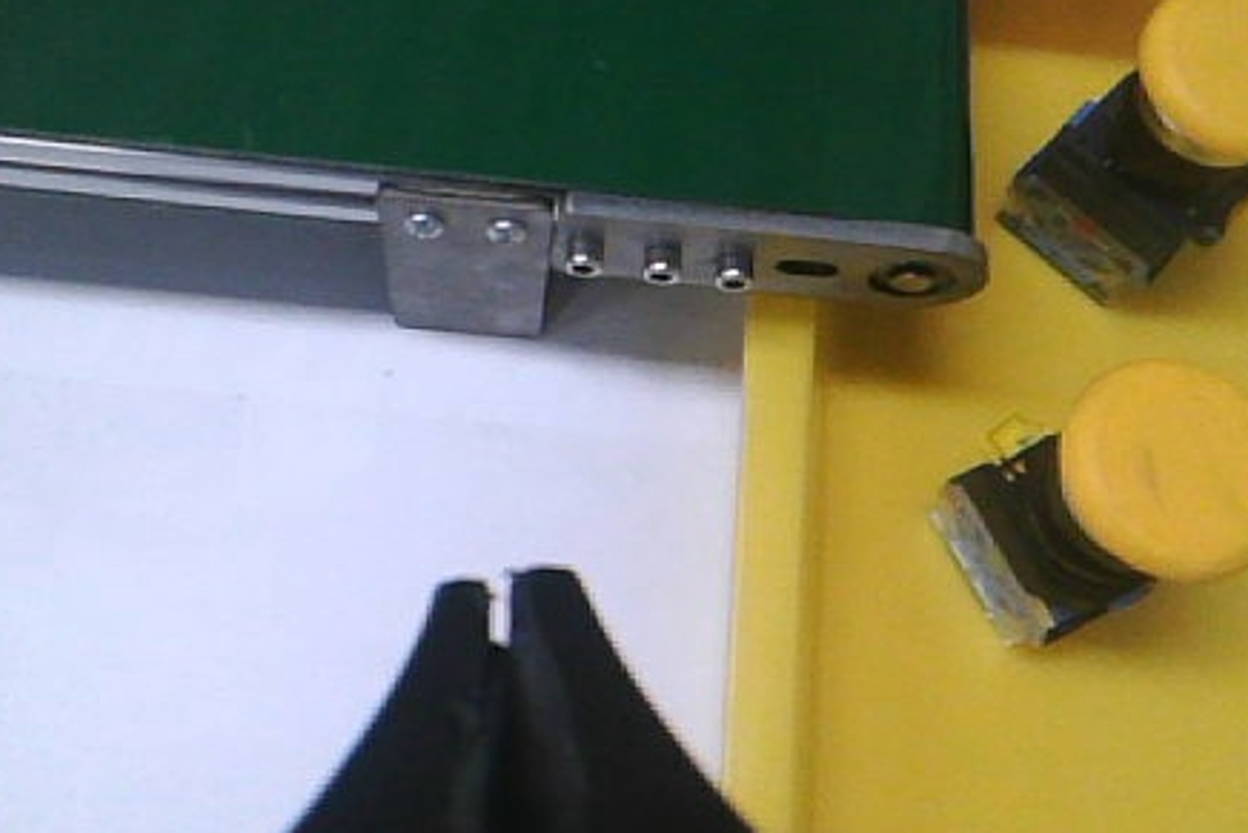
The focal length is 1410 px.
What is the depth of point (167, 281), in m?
0.324
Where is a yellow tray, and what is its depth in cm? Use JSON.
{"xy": [1157, 814], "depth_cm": 28.7}
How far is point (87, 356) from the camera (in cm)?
31.8
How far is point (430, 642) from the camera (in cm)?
9.9
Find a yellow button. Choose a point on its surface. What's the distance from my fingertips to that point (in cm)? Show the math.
Where the fingertips would meet: pixel (540, 688), depth ≈ 11.7 cm
Yellow button: pixel (1177, 479), depth ≈ 23.6 cm
Forward = object depth − fingertip depth = 23.6 − 11.7 = 11.9 cm
Right of the fingertips ≈ 10.9 cm
Down from the fingertips ≈ -0.2 cm
Straight-line distance = √(forward² + right² + down²) = √(11.9² + 10.9² + (-0.2)²) = 16.1 cm
